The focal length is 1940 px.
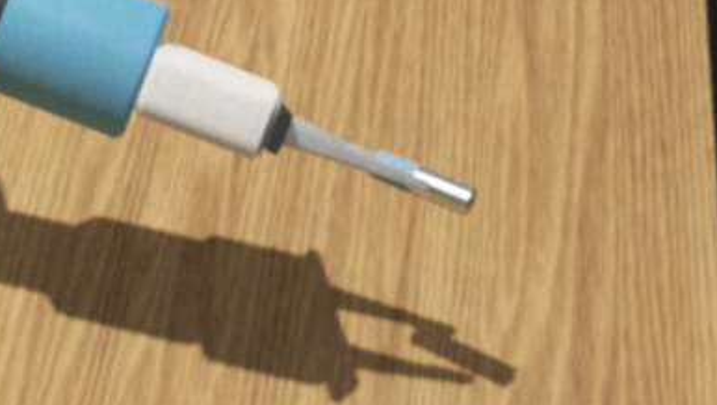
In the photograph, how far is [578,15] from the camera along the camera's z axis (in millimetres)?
1203

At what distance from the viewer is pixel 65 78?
869 millimetres

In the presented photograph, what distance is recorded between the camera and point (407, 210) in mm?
1074

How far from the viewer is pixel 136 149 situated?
42.52 inches
